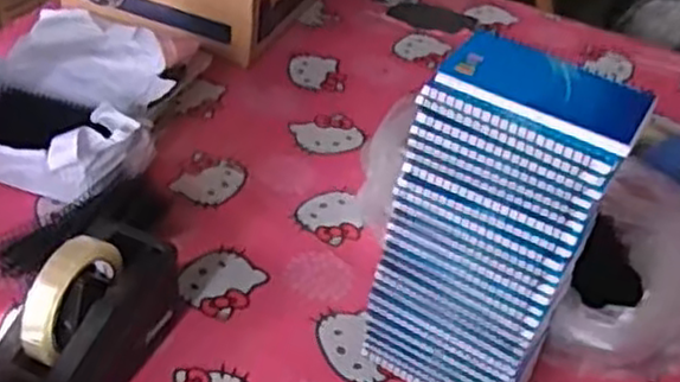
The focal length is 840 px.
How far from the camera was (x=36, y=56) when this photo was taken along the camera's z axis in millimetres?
905

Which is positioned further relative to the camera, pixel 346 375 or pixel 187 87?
pixel 187 87

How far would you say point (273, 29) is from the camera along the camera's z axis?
111.2 cm

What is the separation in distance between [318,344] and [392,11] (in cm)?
66.2

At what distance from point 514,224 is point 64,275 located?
1.063 ft

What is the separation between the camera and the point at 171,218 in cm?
82.6

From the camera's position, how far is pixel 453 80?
0.565m

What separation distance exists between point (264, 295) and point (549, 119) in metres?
0.349

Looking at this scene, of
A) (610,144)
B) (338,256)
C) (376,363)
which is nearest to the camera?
(610,144)

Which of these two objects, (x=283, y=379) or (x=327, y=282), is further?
(x=327, y=282)

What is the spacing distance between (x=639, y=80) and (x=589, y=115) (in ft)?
2.299

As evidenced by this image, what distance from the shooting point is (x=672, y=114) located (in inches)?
45.00

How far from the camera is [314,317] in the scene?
0.771 metres

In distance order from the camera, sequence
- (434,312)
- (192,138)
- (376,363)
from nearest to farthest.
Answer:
(434,312) → (376,363) → (192,138)

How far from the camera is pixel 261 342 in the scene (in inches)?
29.16

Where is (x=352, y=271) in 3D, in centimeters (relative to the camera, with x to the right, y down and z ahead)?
(1.2, 7.8, 82.1)

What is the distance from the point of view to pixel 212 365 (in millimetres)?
712

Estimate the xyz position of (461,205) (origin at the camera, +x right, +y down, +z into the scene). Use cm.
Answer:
(8.7, 1.1, 60.5)

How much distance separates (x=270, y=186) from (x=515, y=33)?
52.9 cm

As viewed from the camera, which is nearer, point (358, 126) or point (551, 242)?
point (551, 242)

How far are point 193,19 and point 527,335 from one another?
65.4 cm

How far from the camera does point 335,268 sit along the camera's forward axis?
32.36 inches

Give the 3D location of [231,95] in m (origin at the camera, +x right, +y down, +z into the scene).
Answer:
(-0.134, -0.118, 1.035)
